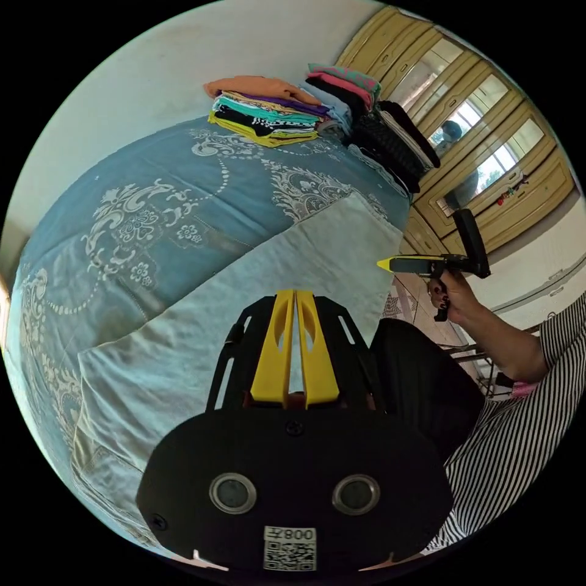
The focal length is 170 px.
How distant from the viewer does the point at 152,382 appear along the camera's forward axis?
19.6 cm

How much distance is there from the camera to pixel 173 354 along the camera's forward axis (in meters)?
0.221

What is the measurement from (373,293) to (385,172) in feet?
2.711

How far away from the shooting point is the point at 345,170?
2.025ft

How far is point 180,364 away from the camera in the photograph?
0.731 ft

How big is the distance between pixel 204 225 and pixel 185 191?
0.143m

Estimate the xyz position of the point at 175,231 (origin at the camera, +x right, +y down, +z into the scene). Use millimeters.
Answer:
(-258, -146, 297)

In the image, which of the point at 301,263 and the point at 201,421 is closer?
the point at 201,421

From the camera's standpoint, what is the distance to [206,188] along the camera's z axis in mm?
355

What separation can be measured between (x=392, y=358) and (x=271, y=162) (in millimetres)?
671

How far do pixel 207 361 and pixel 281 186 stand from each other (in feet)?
1.560

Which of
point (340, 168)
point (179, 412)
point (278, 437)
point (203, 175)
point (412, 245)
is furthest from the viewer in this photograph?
point (412, 245)

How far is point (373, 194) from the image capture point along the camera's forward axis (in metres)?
0.615

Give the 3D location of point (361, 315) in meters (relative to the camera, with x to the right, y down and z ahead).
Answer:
(0.130, 0.033, 0.331)

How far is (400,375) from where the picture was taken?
12.22 inches

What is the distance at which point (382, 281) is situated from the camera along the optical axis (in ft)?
1.372

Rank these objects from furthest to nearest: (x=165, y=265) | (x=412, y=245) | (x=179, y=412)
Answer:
(x=412, y=245) → (x=165, y=265) → (x=179, y=412)

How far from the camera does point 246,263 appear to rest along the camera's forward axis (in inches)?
11.40

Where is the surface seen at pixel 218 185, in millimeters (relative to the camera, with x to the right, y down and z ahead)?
(-205, -299, 368)

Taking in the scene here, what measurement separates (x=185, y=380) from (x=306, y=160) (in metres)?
0.770

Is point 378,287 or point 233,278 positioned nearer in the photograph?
point 233,278

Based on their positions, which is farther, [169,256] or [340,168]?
[340,168]

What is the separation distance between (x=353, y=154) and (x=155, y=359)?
119.7cm
